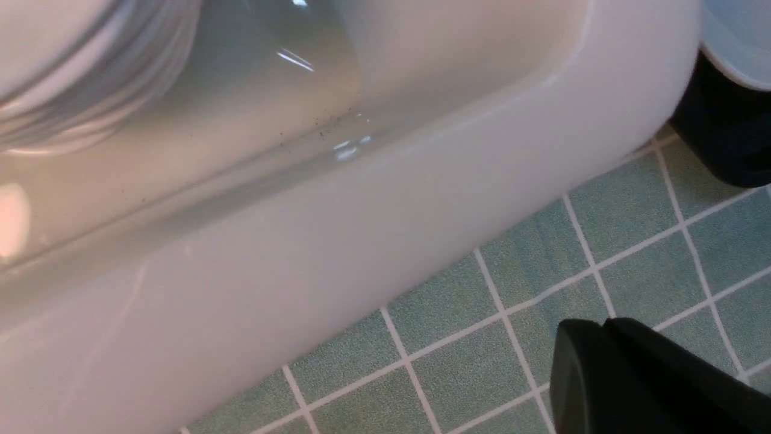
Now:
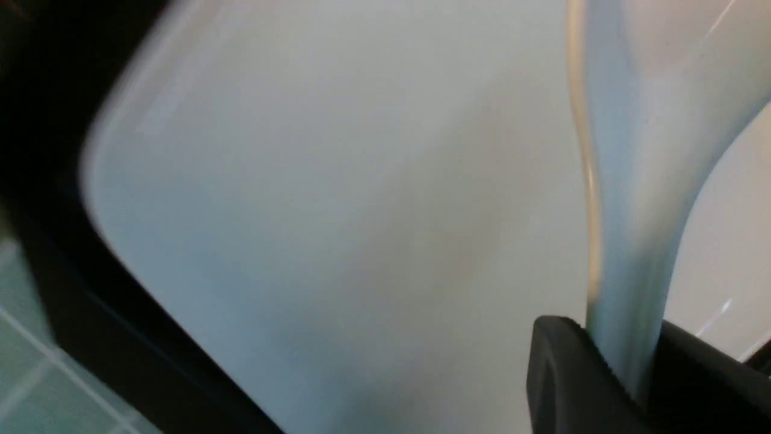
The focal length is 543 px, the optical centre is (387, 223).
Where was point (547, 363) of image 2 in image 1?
on the gripper
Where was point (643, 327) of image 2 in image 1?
on the gripper
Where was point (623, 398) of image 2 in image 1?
on the gripper
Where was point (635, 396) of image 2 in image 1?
on the gripper
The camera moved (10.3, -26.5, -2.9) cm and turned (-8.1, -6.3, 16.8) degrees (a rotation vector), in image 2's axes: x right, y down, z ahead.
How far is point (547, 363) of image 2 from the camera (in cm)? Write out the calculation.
In image 1: it moves with the camera, so can't triangulate
Depth ≈ 10.1 cm
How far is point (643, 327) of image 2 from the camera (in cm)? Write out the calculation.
In image 1: it moves with the camera, so can't triangulate
Depth ≈ 10.9 cm
